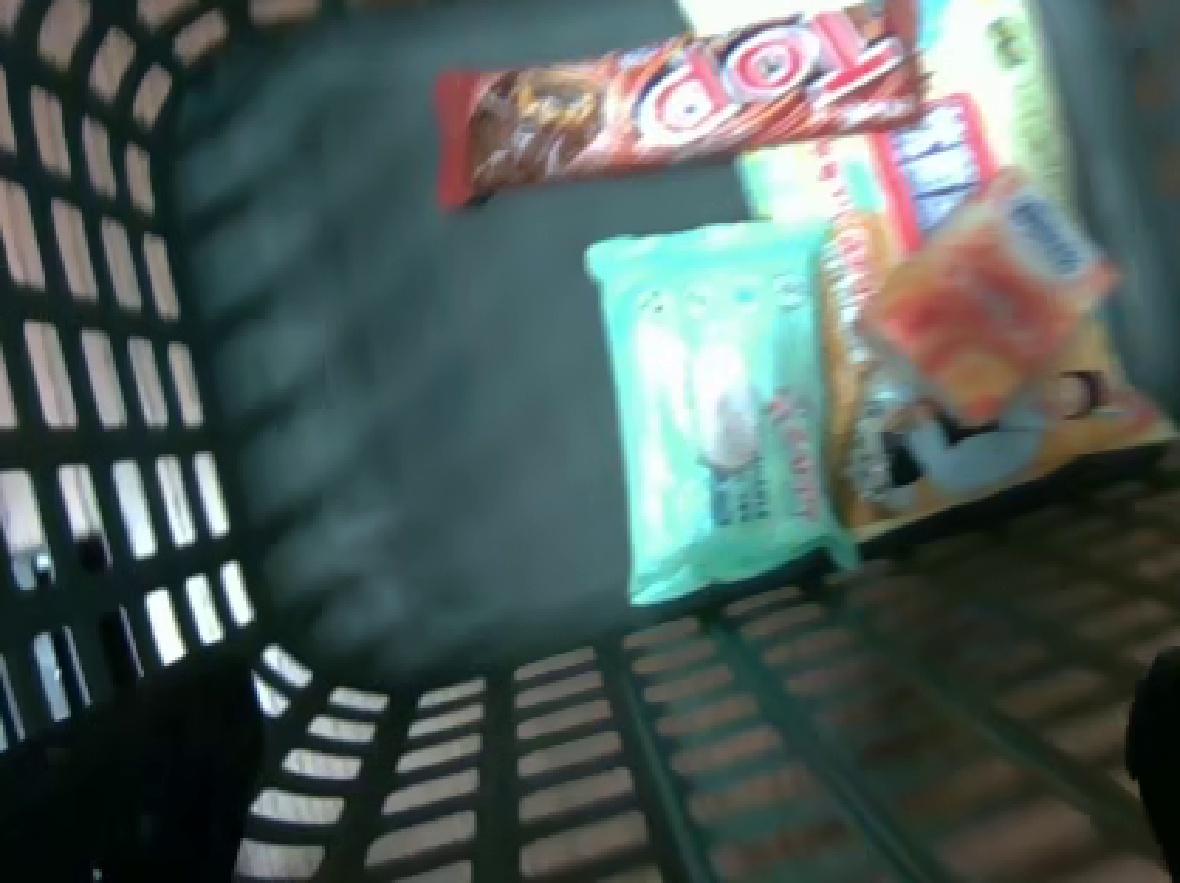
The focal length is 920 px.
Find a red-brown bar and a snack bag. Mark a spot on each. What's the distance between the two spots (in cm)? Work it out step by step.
Red-brown bar: at (805, 77), depth ≈ 32.3 cm
Snack bag: at (712, 306), depth ≈ 31.0 cm
Offset in the image plane ≈ 8.8 cm
Depth offset = 32.3 - 31.0 = 1.3 cm
Distance = √(offset in the image plane² + depth offset²) = √(8.8² + 1.3²) = 8.9 cm
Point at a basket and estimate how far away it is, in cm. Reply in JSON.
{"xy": [196, 418], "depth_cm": 28.5}
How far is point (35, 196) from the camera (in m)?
0.234
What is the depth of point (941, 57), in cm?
32.7
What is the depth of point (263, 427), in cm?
30.7
